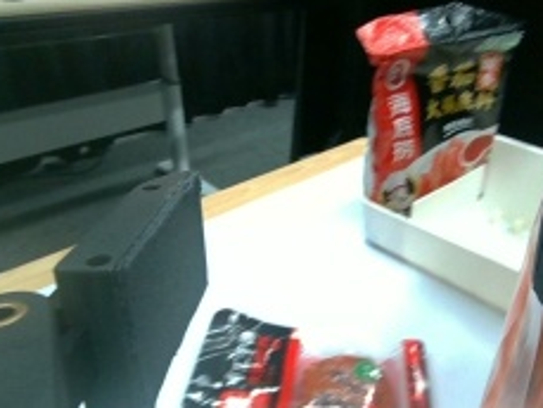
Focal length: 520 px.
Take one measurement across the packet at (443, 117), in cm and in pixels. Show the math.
True size ≈ 15.4 cm
Edges: (437, 9), (447, 181)
Size in pixels = √((447 − 437)² + (181 − 9)²) = 172 px
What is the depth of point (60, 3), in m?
1.127
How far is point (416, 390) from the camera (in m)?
0.336
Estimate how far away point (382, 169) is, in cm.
45.4
